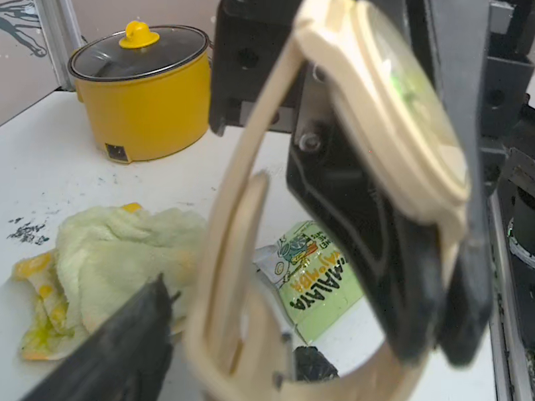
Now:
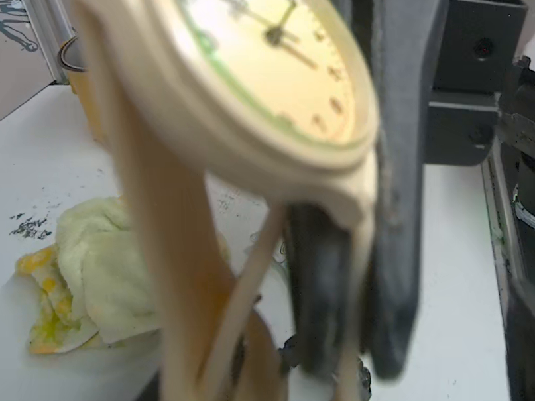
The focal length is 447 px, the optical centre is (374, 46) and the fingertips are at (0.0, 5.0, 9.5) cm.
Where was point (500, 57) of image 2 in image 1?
[509, 105]
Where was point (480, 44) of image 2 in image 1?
[494, 95]
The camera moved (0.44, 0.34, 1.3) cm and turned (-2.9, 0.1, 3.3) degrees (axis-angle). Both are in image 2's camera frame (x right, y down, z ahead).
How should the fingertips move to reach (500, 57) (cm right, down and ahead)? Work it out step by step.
In image 1: (509, 105)
Lens distortion: small, but non-square pixels can throw off triangulation
Depth by eye ≈ 13.3 cm
Right of the camera = (x − centre x) × depth / focal length = (500 − 374) × 13.3 / 447 = 3.7 cm
Down from the camera = (y − centre y) × depth / focal length = (57 − 46) × 13.3 / 447 = 0.3 cm
Offset = (right, down, depth) − fingertips = (3.7, 0.3, 13.3) − (0.0, 5.0, 9.5) = (3.7, -4.7, 3.8) cm
If I closed now, would that point be between the fingertips? no
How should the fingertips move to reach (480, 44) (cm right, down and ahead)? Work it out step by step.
In image 1: (494, 95)
Lens distortion: small, but non-square pixels can throw off triangulation
Depth by eye ≈ 13.3 cm
Right of the camera = (x − centre x) × depth / focal length = (480 − 374) × 13.3 / 447 = 3.2 cm
Down from the camera = (y − centre y) × depth / focal length = (44 − 46) × 13.3 / 447 = -0.1 cm
Offset = (right, down, depth) − fingertips = (3.2, -0.1, 13.3) − (0.0, 5.0, 9.5) = (3.2, -5.1, 3.8) cm
If I closed now, would that point be between the fingertips? no
